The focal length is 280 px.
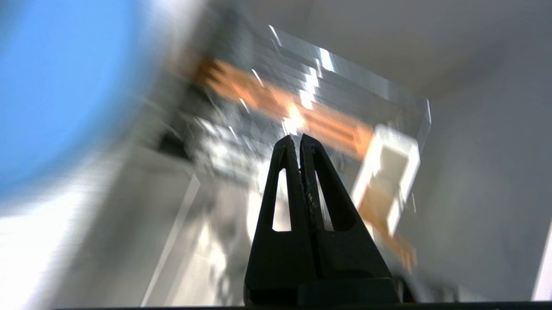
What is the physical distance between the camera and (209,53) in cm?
47.3

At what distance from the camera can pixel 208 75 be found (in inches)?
18.52

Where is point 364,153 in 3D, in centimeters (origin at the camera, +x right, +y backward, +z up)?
(15.2, -46.4, 0.8)

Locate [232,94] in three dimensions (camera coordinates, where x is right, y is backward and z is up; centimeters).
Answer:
(-6.9, -46.9, 10.9)

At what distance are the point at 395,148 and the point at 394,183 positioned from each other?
5.9 cm

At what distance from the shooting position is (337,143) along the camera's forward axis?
0.46m

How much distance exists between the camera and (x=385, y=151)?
46.3 centimetres

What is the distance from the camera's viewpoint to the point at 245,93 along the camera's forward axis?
468 millimetres

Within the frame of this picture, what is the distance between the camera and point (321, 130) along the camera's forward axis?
463mm

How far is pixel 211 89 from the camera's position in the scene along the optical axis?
47.1 centimetres

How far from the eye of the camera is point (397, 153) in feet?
1.50
